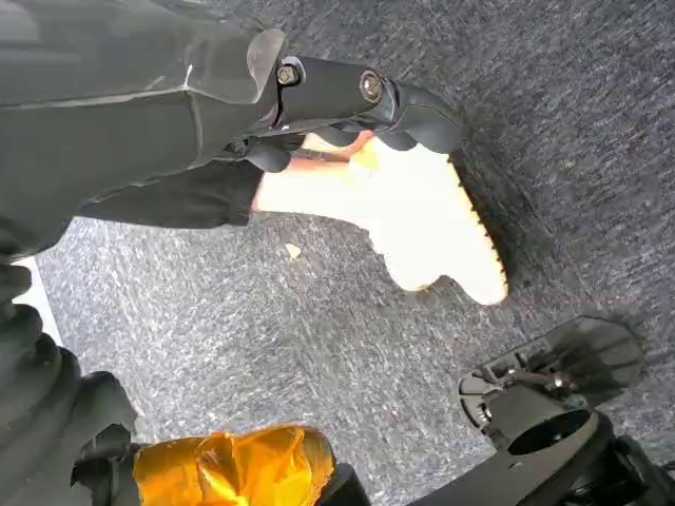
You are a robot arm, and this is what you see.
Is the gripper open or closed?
It isn't clear from this photo whether the gripper is open or closed.
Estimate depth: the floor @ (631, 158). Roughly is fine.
20 in.
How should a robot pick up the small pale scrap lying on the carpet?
Pinch it lightly from above with the fingertips, taking care not to press hard into the carpet.
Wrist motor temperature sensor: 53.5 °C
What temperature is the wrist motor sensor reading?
The wrist motor temperature sensor reads 53.5 °C.
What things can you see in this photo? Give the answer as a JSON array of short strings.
["grey carpeted floor", "dark grey and black robot parts", "overexposed white boot-like shape", "shiny orange-gold wrapping", "black mechanical part with a rounded end", "small pale scrap on the carpet"]
